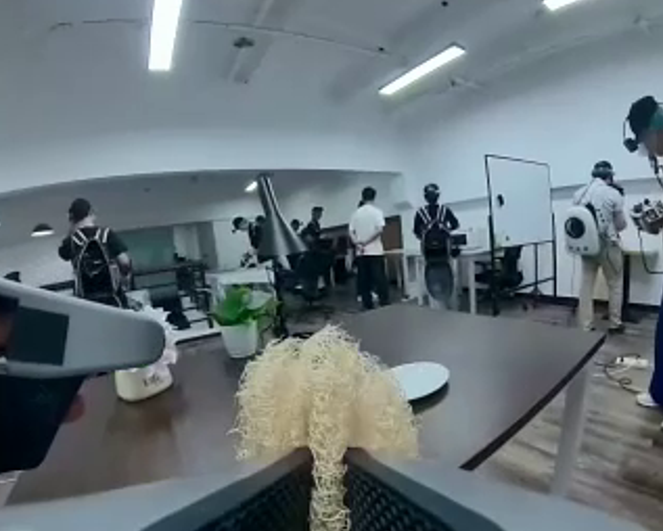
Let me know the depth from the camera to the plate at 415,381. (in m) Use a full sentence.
The plate at 415,381 has a depth from the camera of 0.544 meters.
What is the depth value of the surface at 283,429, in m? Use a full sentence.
The surface at 283,429 has a depth from the camera of 0.111 meters.
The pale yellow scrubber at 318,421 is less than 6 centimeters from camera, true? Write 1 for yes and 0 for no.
0
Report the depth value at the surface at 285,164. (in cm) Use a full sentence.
From the viewpoint of this photo, the surface at 285,164 is 439.8 centimeters away.
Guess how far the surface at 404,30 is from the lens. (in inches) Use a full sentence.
The surface at 404,30 appears at a camera distance of 125.6 inches.
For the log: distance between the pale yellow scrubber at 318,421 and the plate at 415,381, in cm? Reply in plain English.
Straight-line distance, the pale yellow scrubber at 318,421 to the plate at 415,381: 49.8 centimeters.
